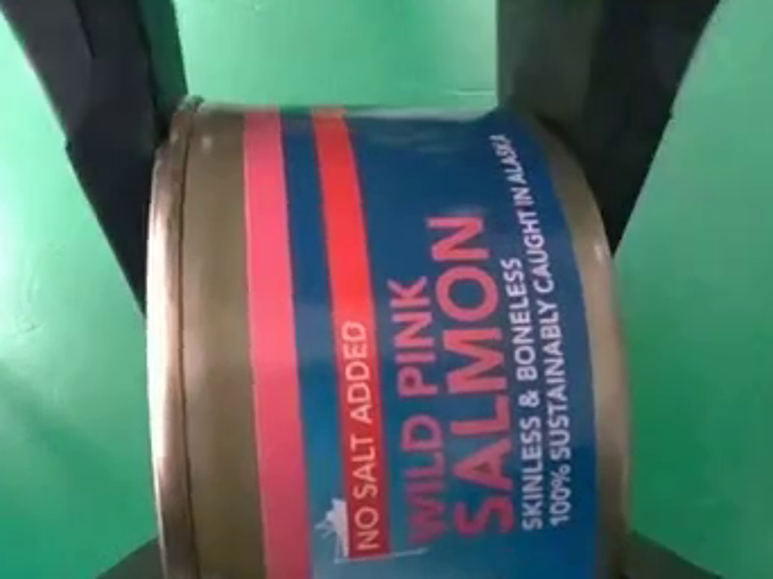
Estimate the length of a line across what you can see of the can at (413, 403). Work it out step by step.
Real size ≈ 4.3 cm
Opposite edges: (151, 424), (624, 387)
Size in the image = sqrt((624 - 151)^2 + (424 - 387)^2) = 474 px
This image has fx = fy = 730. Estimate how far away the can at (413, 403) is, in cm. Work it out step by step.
Depth = focal length * real size / size in the image = 730 * 4.3 / 474 = 6.6 cm
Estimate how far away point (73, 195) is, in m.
0.275
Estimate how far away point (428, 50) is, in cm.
23.4
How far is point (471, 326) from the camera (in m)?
0.067
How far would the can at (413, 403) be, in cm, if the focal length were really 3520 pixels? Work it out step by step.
Depth = focal length * real size / size in the image = 3520 * 4.3 / 474 = 31.9 cm
